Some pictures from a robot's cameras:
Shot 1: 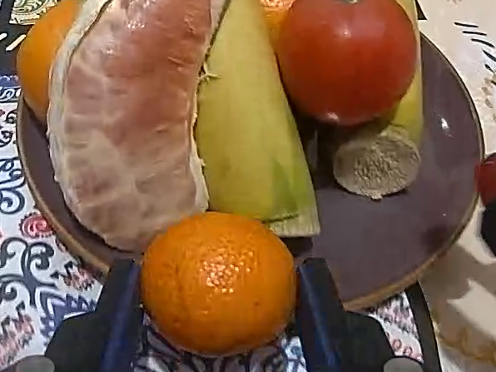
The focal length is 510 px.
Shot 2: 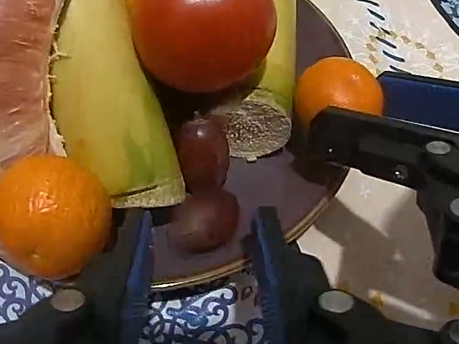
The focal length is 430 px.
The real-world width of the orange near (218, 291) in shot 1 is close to 3.5 centimeters.
